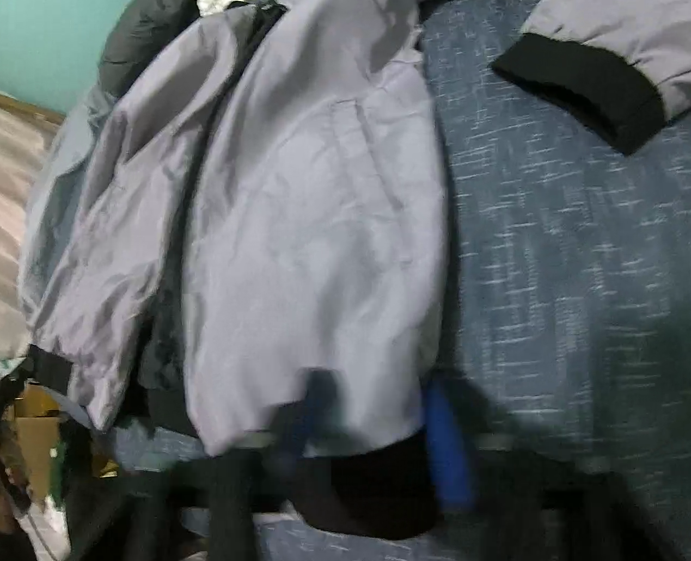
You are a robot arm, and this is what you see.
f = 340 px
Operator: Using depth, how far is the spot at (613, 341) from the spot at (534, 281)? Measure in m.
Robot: About 0.039 m apart.
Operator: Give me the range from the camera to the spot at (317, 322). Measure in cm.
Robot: 12.0 cm from the camera.
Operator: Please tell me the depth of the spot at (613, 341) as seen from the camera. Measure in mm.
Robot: 90 mm, roughly.
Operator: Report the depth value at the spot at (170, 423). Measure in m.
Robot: It's about 0.215 m away.
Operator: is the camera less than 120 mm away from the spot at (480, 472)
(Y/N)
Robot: Y.
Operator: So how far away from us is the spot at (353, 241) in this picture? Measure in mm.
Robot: Close to 129 mm.
